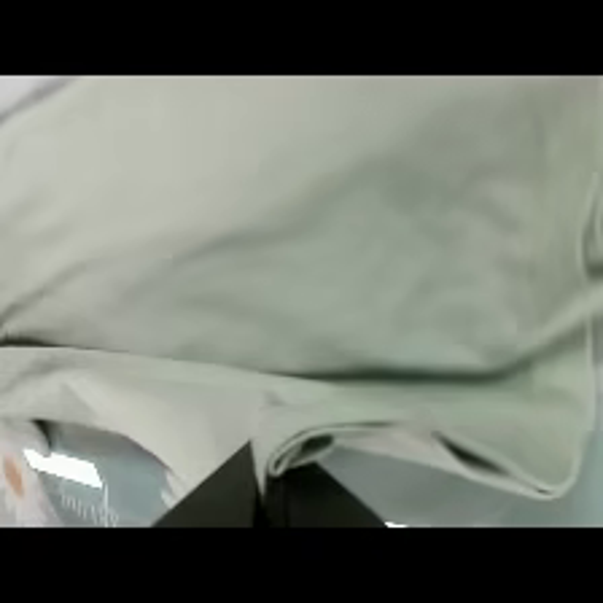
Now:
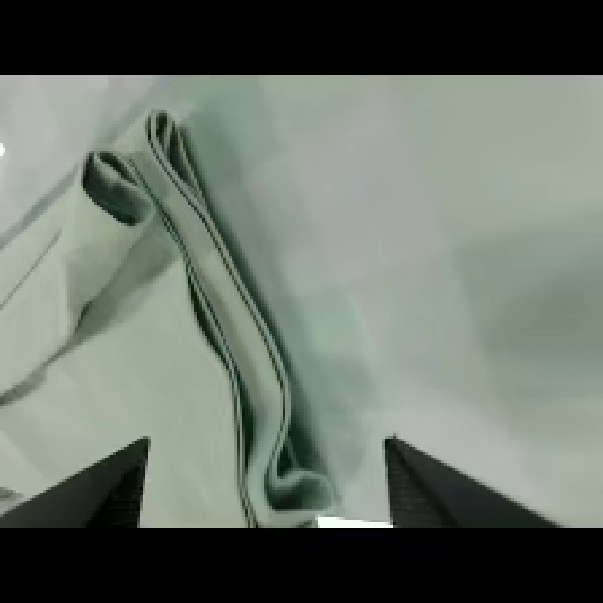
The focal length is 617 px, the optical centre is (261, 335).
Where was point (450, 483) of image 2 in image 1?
on the gripper
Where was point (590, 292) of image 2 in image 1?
out of view
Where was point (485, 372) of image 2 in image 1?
out of view
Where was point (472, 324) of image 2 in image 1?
out of view
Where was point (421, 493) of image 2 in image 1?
on the gripper
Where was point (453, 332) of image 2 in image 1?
out of view
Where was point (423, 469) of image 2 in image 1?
on the gripper
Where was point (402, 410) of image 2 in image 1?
out of view
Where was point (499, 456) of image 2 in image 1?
out of view
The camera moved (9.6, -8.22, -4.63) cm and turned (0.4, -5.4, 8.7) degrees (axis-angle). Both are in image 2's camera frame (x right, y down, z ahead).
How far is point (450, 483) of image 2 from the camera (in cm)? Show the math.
Match in image 1: it moves with the camera, so can't triangulate
Depth ≈ 15.7 cm
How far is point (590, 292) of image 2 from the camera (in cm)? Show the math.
Match in image 1: out of view, so can't triangulate
Depth ≈ 14.3 cm
